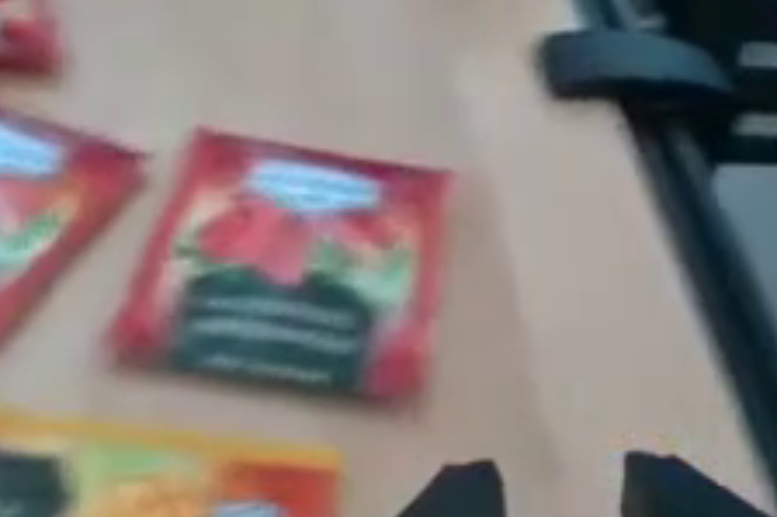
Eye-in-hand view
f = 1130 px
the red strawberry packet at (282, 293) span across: 6.5 cm
